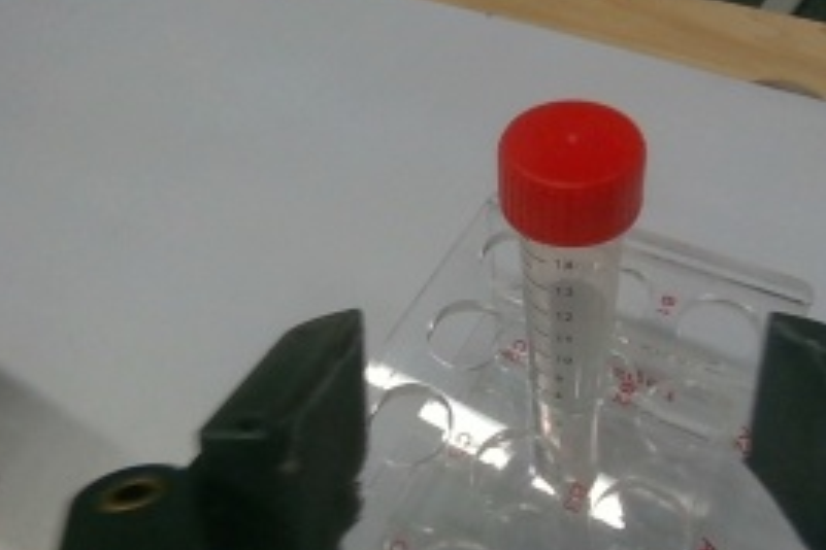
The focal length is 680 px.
Operator: Width of the red cap at (x=570, y=146) please. Give it in meters. Just the number.
Robot: 0.019
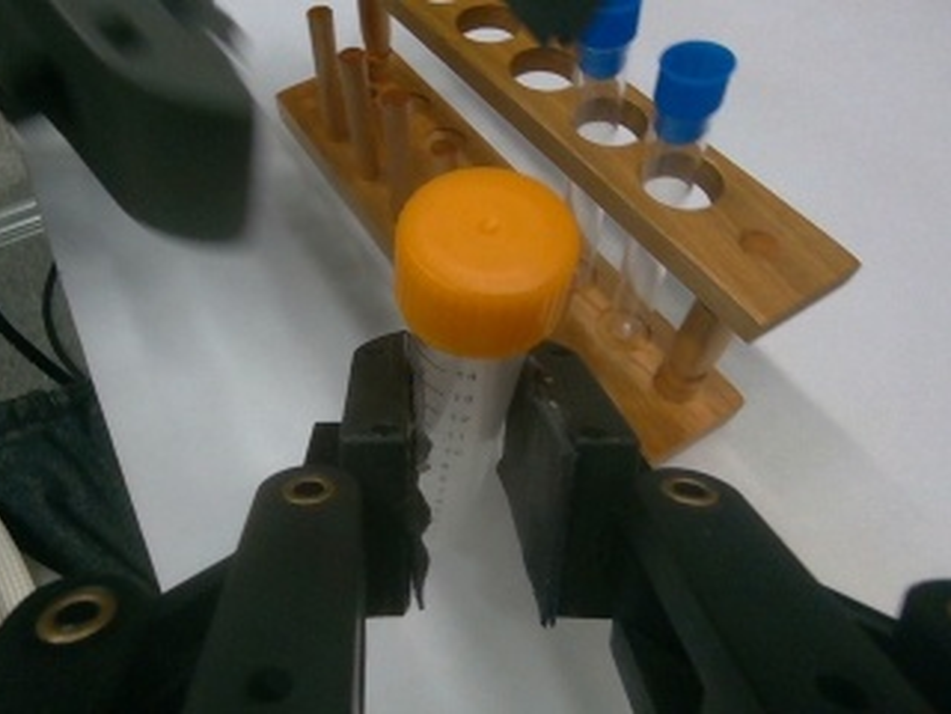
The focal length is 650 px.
Operator: Width of the blue cap at (x=696, y=63) please. Give it in meters. Just the number.
Robot: 0.015
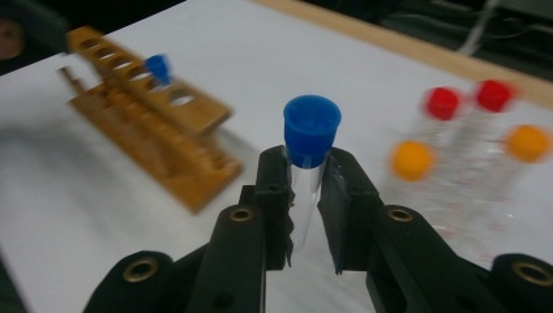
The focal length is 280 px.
Operator: Width of the orange cap at (x=411, y=162) please. Give it in meters. Just the number.
Robot: 0.019
